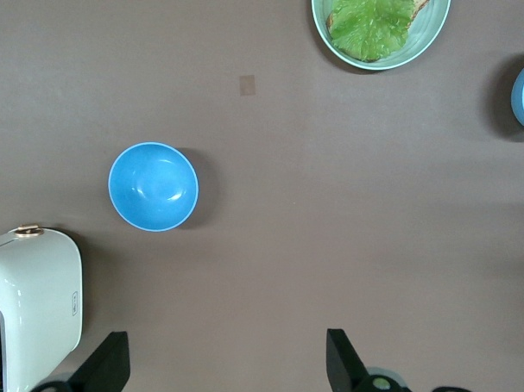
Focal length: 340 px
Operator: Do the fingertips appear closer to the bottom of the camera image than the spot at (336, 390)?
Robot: No
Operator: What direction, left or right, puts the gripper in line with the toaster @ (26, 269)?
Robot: Left
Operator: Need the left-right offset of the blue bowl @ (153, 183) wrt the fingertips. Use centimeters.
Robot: 14.9 cm to the left
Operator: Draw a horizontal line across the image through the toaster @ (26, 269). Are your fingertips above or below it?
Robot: Below
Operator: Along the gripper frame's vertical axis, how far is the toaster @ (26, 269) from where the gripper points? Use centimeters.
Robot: 4.2 cm down
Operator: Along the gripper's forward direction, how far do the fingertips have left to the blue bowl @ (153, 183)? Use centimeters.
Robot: 38.8 cm
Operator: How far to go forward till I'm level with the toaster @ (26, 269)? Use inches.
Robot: 11.0 in
